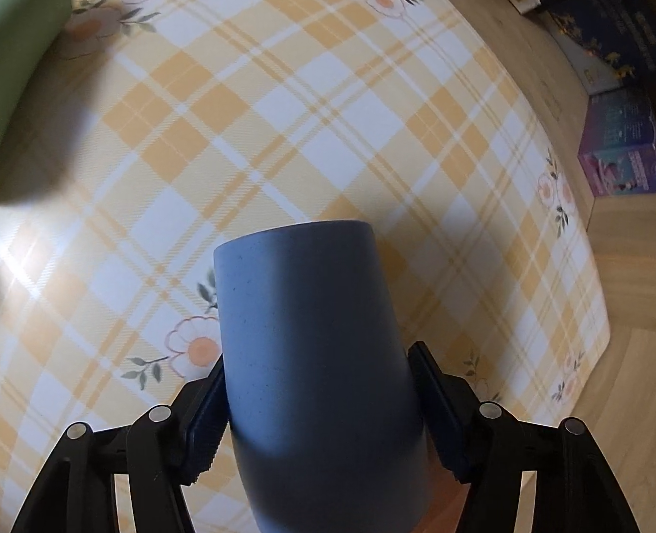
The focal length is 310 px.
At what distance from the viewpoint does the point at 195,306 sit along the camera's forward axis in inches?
4.59

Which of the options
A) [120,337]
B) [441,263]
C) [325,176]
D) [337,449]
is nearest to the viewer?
[337,449]

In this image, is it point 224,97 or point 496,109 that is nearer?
point 224,97

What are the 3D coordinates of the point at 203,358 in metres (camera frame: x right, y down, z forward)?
(-0.052, 0.038, 0.118)

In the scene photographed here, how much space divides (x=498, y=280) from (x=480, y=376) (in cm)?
6.3

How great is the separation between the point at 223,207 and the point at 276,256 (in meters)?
0.052

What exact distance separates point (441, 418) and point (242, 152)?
0.123 metres

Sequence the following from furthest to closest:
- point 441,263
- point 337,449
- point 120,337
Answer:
point 441,263, point 120,337, point 337,449

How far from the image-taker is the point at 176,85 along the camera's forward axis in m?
0.108

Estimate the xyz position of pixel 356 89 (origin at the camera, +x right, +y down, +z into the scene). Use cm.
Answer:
(1.5, -9.0, 13.8)

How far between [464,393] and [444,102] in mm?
159

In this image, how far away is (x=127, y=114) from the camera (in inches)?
4.00

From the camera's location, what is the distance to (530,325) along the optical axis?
0.634ft

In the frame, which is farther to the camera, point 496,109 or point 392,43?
point 496,109

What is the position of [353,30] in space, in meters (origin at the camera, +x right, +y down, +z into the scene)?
(0.015, -0.133, 0.136)

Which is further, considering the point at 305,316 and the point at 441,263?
the point at 441,263

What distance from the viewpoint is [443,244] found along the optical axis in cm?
15.8

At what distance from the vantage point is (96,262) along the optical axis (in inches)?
3.97

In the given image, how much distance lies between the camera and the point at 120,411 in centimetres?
10.4

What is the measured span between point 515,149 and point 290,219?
0.566 ft

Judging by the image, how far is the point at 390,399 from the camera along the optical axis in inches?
3.13

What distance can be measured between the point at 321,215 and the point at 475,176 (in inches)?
4.06

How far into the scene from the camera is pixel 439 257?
0.516 feet
